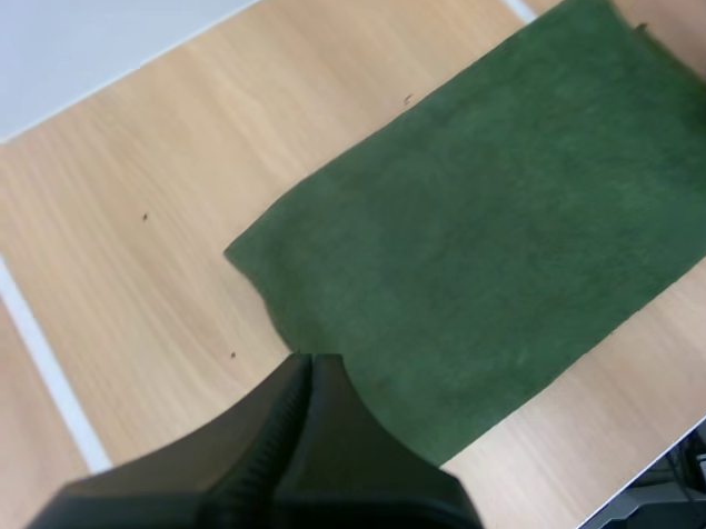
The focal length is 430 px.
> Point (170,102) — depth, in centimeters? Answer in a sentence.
The z-distance from the camera to point (170,102) is 33.6 cm.
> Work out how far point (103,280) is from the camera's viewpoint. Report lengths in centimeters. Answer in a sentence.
The distance from the camera to point (103,280) is 30.3 cm.
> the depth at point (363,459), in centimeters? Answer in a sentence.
The camera's distance to point (363,459) comes out to 6.3 cm.
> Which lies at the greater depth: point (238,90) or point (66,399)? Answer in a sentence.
When point (238,90) and point (66,399) are compared by camera distance, the farther is point (238,90).
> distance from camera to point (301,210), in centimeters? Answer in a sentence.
From the lens, point (301,210) is about 29.4 cm away.
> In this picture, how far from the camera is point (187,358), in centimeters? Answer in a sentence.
The distance between the lens and point (187,358) is 28.9 cm.
